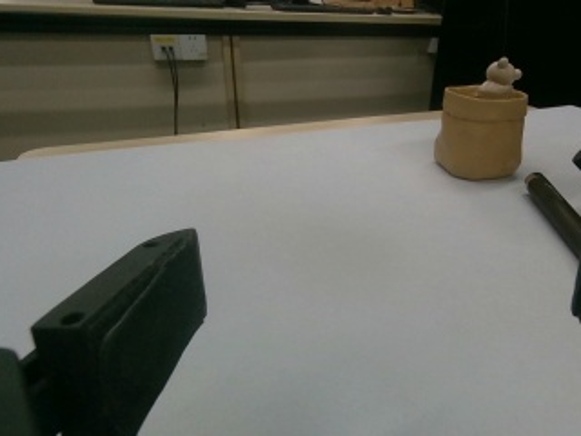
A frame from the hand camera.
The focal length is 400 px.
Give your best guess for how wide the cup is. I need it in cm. 7.5
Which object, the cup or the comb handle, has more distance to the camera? cup
